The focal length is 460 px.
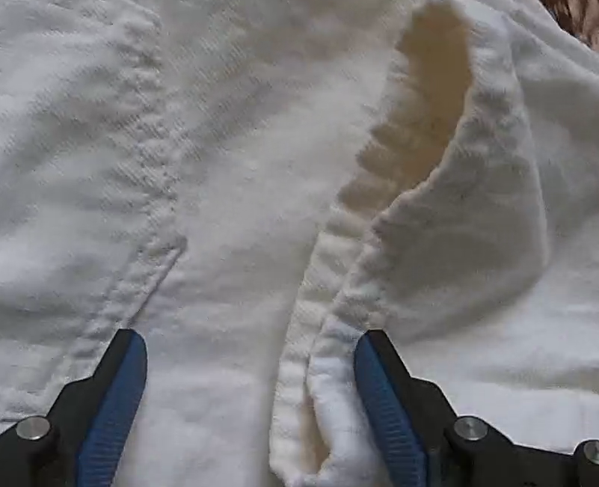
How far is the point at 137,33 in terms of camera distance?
0.343ft

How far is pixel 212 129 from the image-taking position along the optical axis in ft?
0.381

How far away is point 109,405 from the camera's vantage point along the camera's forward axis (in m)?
0.085

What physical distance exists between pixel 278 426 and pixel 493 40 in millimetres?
116

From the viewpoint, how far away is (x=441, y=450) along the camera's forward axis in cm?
7.8

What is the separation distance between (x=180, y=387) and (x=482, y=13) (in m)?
0.128

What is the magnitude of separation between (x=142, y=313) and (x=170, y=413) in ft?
0.091

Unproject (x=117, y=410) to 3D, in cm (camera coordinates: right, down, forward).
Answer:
(-3.8, 3.6, 8.9)

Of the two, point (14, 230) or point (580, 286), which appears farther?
point (580, 286)

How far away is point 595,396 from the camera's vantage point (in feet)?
0.488

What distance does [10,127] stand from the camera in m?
0.091

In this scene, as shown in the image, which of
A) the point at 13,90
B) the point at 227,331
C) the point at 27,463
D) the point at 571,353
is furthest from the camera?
the point at 571,353

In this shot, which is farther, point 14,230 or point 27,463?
point 14,230

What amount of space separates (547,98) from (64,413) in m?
0.166

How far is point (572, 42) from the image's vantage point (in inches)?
5.53

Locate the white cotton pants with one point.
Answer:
(65, 130)

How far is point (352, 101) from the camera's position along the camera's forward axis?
0.421 ft

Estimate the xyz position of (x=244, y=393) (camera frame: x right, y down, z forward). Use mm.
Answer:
(-14, 41, 119)
